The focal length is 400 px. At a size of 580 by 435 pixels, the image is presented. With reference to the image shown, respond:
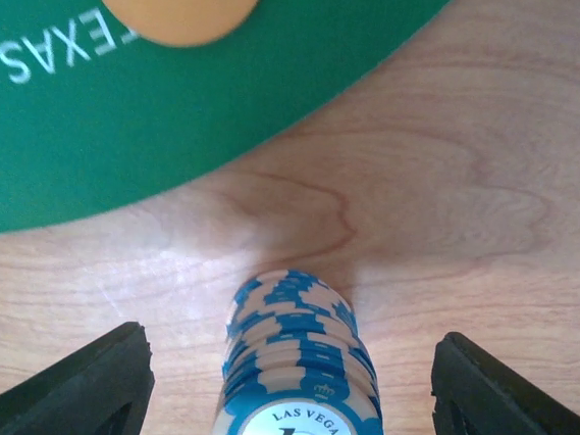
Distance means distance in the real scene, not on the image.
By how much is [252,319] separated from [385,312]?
0.049 m

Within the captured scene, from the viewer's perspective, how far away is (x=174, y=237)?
0.422ft

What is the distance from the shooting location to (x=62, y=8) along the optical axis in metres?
0.107

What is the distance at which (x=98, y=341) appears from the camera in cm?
7.8

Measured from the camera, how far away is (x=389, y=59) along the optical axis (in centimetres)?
11.0

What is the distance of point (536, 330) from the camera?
0.134 metres

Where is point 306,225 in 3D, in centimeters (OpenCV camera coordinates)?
(0.5, 0.2, 12.6)

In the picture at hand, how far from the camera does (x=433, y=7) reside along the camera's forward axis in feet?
0.341

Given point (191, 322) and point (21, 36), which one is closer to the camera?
point (21, 36)

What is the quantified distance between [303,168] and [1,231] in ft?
0.326

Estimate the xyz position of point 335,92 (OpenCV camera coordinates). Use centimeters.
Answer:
(1.3, -3.5, 11.1)

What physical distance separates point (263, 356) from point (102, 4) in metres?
0.101

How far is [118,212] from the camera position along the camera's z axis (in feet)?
0.415

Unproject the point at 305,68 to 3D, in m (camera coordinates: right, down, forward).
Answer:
(0.004, -0.041, 0.110)

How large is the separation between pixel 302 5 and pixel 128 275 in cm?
9.9

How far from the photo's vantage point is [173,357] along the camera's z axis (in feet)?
0.466

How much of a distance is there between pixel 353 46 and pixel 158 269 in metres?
0.091

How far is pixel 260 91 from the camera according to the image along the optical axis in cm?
11.2

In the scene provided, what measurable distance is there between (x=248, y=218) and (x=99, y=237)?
49 millimetres

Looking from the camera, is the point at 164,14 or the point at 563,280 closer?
the point at 164,14
